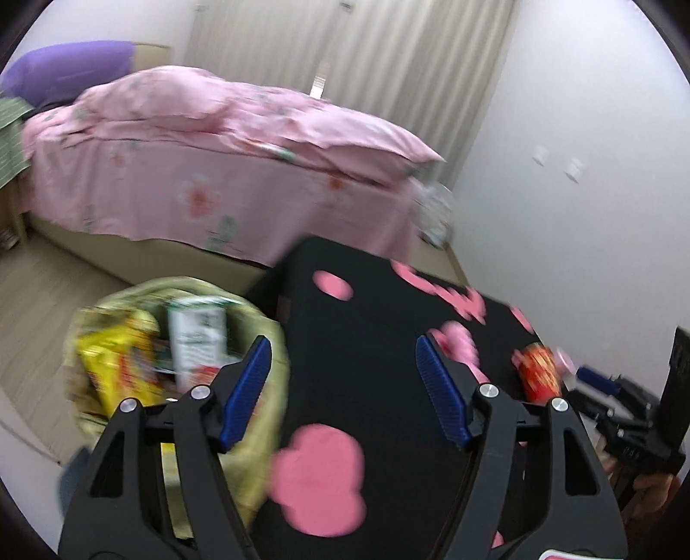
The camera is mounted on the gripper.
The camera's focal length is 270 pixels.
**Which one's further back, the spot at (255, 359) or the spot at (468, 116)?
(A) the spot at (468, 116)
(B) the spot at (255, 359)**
(A) the spot at (468, 116)

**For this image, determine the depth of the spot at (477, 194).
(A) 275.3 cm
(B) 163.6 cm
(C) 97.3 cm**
(B) 163.6 cm

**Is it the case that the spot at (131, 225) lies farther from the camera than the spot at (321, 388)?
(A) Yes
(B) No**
(A) Yes

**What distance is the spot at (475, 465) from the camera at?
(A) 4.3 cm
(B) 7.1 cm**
(A) 4.3 cm

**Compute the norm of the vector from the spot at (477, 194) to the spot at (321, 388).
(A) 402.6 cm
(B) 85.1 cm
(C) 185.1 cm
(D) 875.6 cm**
(C) 185.1 cm

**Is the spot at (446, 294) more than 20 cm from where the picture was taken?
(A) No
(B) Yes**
(B) Yes

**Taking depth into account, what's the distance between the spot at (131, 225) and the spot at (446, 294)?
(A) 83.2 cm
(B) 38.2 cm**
(A) 83.2 cm

